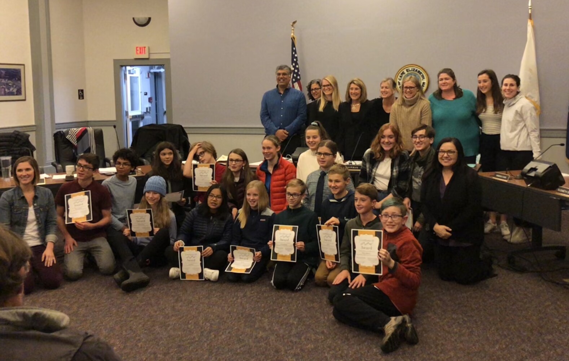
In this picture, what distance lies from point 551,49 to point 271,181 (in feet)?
13.1

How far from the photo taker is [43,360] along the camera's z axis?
43.3 inches

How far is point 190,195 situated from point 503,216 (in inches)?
122

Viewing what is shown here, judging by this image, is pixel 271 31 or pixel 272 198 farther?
pixel 271 31

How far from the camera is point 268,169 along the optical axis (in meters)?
4.66

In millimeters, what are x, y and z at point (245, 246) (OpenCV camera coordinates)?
(-309, 517, 4230)

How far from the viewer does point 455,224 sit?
4.03 meters

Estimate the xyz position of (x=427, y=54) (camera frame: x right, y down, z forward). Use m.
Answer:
(1.83, -1.61, 6.89)

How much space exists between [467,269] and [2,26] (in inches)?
289

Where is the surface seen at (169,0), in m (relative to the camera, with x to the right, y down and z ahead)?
(-1.73, -2.70, 8.08)

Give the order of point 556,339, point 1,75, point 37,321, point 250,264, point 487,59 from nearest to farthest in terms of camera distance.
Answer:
point 37,321, point 556,339, point 250,264, point 487,59, point 1,75

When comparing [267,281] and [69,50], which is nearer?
[267,281]

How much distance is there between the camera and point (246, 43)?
7.77 metres

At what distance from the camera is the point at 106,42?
31.3 ft

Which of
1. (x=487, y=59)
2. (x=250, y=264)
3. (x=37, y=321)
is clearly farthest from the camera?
(x=487, y=59)

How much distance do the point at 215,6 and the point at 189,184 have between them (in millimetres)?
3754

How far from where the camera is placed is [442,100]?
4949mm

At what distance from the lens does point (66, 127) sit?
9.23m

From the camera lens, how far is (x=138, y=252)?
4.54 m

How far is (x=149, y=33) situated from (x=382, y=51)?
4.38 m

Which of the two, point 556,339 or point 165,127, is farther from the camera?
point 165,127

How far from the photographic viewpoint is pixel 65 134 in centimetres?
673

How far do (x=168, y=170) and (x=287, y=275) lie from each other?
70.0 inches
